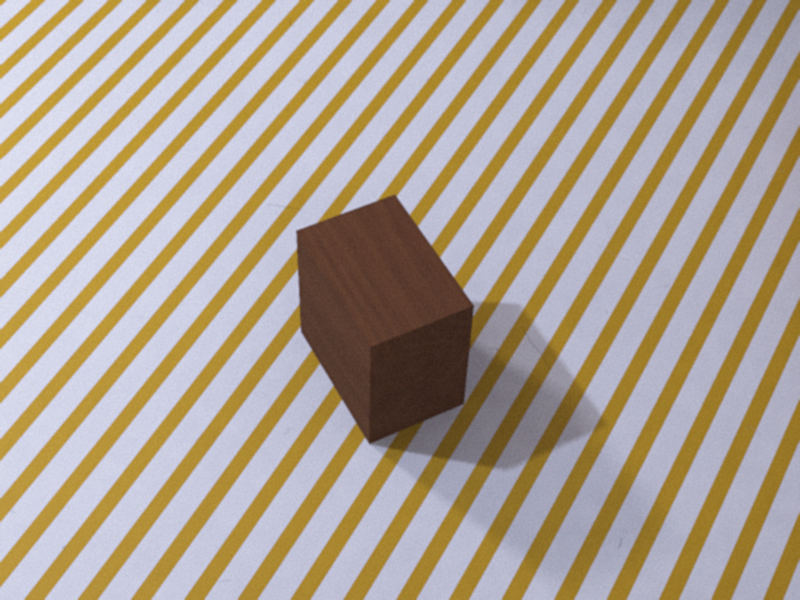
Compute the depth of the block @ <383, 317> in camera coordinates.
357 mm
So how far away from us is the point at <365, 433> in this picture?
384 mm
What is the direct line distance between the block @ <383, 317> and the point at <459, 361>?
30 mm
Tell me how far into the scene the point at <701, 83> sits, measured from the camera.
476 mm
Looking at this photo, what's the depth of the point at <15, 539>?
364 mm
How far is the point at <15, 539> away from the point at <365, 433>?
93 mm
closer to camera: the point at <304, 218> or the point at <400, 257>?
the point at <400, 257>
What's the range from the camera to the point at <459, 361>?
376 mm
